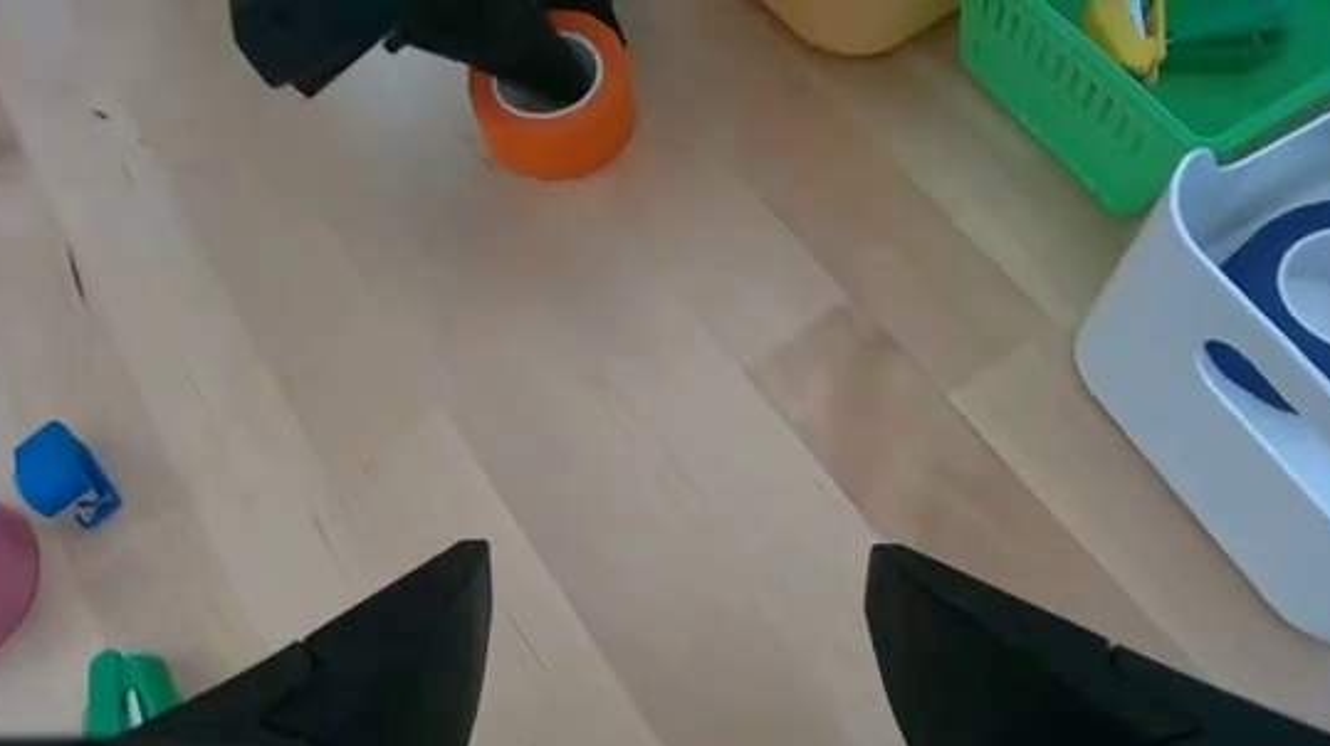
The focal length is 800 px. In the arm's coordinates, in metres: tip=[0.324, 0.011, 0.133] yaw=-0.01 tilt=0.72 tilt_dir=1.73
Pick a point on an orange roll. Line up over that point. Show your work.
Orange roll: at (554, 124)
Going straight down, the gripper lands at: (719, 665)
Offset right in the picture ≈ -0.050 m
Offset up in the picture ≈ 0.189 m
Picture right, in the arm's axes = (cos(yaw), sin(yaw)) = (cos(-0.01), sin(-0.01)) = (1.000, -0.010)
Picture up, in the arm's axes = (-sin(yaw), cos(yaw)) = (0.010, 1.000)
Move = offset right × picture right + offset up × picture up = -0.050 × (1.000, -0.010) + 0.189 × (0.010, 1.000) = (-0.048, 0.190) m
Target = tip + move = (0.324, 0.011) + (-0.048, 0.190) = (0.276, 0.201) m
Distance to move = √((-0.048)² + 0.190²) = 0.196 m
Lined up already (within 0.02 m)? 0.196 ≥ 0.02, so no
